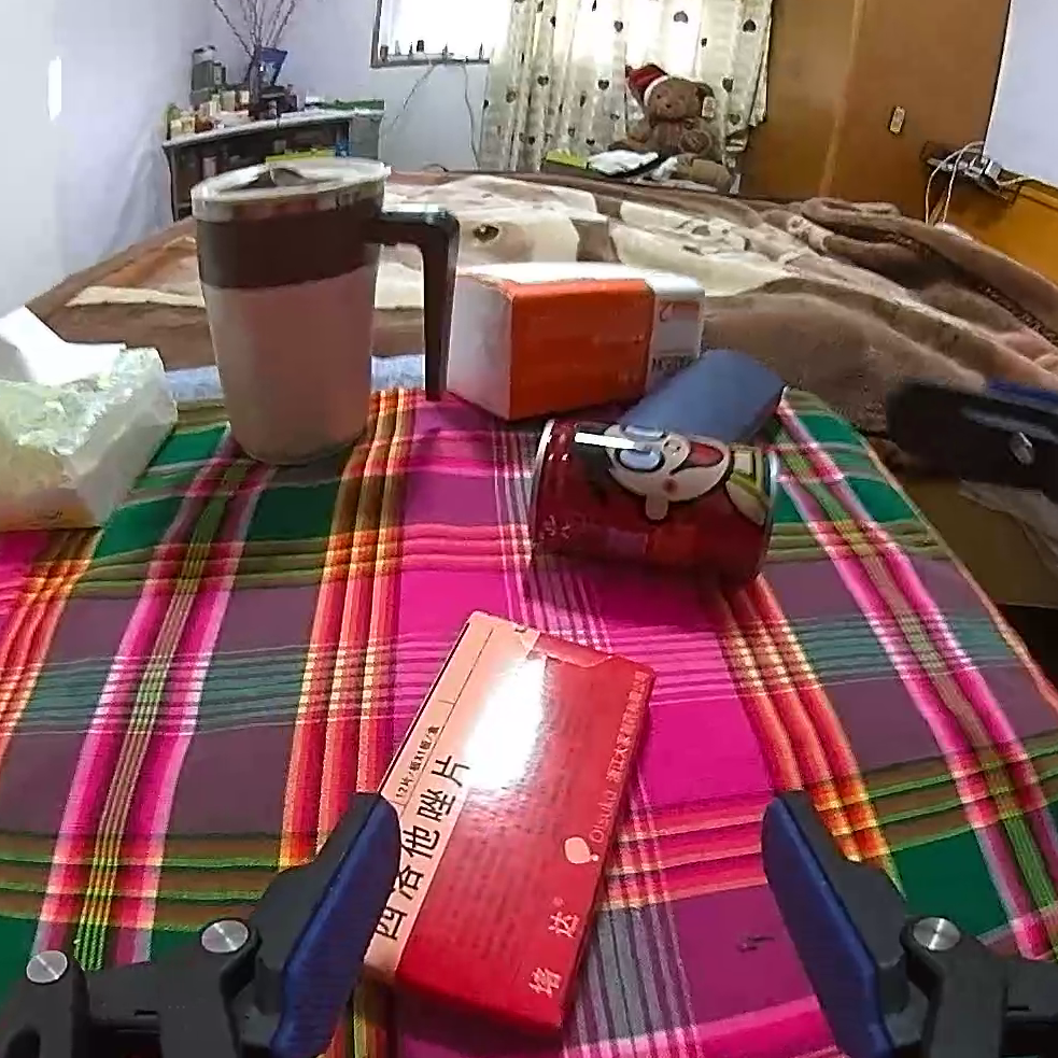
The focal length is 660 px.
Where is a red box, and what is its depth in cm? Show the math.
Pixel: (506, 785)
Opposite edges: (384, 786), (610, 850)
Size in the image = √((610 - 384)² + (850 - 786)²) = 235 px
Actual size ≈ 5.7 cm
Depth = focal length × actual size / size in the image = 660 × 5.7 / 235 = 16.0 cm
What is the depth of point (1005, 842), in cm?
17.7
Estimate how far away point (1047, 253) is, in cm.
119.0
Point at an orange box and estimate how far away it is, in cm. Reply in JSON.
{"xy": [541, 338], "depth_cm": 28.8}
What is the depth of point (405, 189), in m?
1.233
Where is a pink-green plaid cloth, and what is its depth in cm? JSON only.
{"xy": [45, 741], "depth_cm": 16.1}
